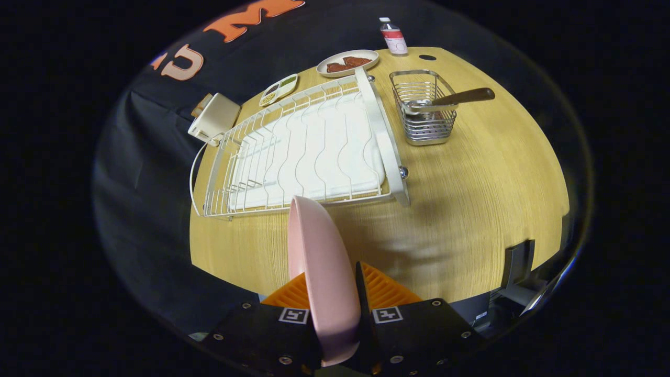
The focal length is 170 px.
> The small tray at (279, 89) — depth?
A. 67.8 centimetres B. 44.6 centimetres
B
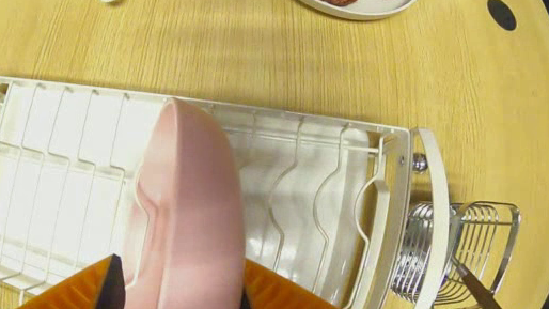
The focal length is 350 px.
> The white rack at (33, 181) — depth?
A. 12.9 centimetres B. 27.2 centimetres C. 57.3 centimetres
B
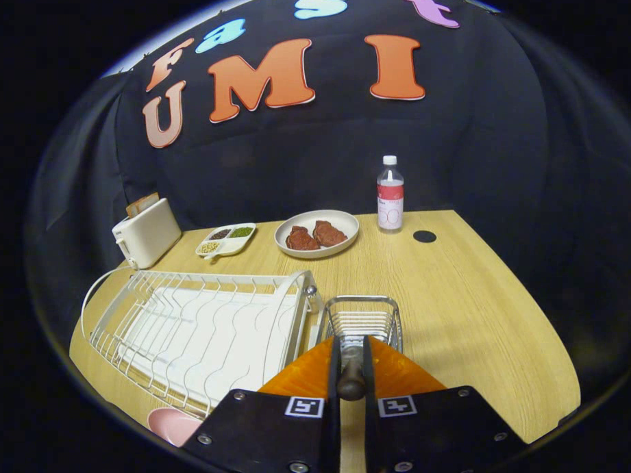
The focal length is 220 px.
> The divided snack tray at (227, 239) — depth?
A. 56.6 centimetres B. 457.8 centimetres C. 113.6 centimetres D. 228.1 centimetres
A
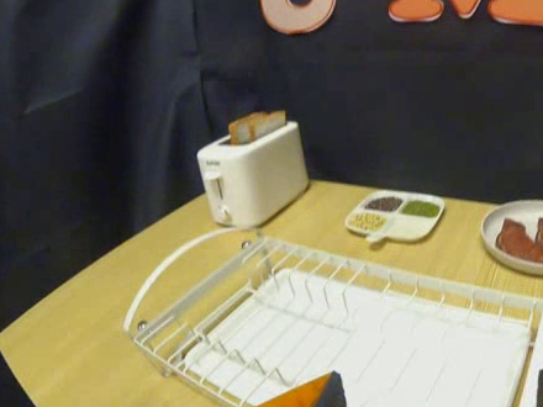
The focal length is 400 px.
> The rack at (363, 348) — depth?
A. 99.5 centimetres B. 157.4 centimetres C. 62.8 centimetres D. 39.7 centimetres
D
